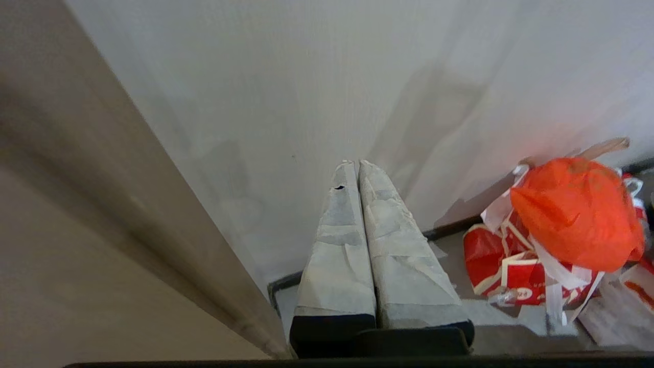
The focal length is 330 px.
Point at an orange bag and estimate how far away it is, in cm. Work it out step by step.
Location: (570, 201)
Edge pixels: (551, 160), (606, 271)
Size in the image = sqrt((606 - 551)^2 + (271 - 160)^2) = 124 px
Actual size: about 19.5 cm
Depth = focal length * actual size / size in the image = 330 * 19.5 / 124 = 51.9 cm
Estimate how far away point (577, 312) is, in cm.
59.6
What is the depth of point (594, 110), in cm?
56.0
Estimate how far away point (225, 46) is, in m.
0.27
